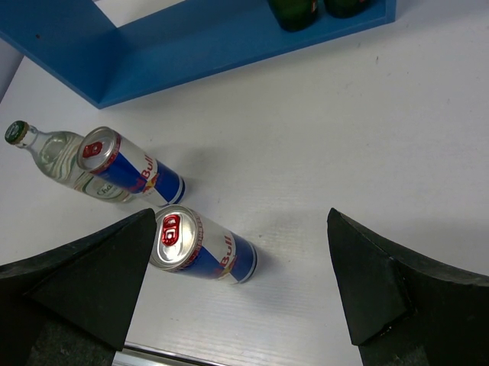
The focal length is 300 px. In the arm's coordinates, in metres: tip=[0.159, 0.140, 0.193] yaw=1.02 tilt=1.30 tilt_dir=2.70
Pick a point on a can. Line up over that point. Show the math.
Can: at (105, 154)
Going straight down, the gripper lands at: (314, 266)
Error right in the image ≈ -0.173 m
Error up in the image ≈ 0.099 m
Image right, in the arm's axes = (cos(yaw), sin(yaw)) = (cos(1.02), sin(1.02)) = (0.523, 0.852)
Image up, in the arm's axes = (-sin(yaw), cos(yaw)) = (-0.852, 0.523)
Move = error right × image right + error up × image up = -0.173 × (0.523, 0.852) + 0.099 × (-0.852, 0.523) = (-0.175, -0.096) m
Goal = tip + move = (0.159, 0.140) + (-0.175, -0.096) = (-0.016, 0.044) m
Length of the move = √((-0.175)² + (-0.096)²) = 0.200 m
Lined up before moving (within 0.02 m)? 0.200 ≥ 0.02, so no
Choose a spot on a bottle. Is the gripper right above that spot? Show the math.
Bottle: at (53, 149)
Going straight down, the gripper lands at: (314, 266)
Error right in the image ≈ -0.255 m
Error up in the image ≈ 0.121 m
Image right, in the arm's axes = (cos(yaw), sin(yaw)) = (cos(1.02), sin(1.02)) = (0.523, 0.852)
Image up, in the arm's axes = (-sin(yaw), cos(yaw)) = (-0.852, 0.523)
Move = error right × image right + error up × image up = -0.255 × (0.523, 0.852) + 0.121 × (-0.852, 0.523) = (-0.236, -0.154) m
Goal = tip + move = (0.159, 0.140) + (-0.236, -0.154) = (-0.077, -0.014) m
Length of the move = √((-0.236)² + (-0.154)²) = 0.282 m
Lined up (within 0.02 m)? 0.282 ≥ 0.02, so no
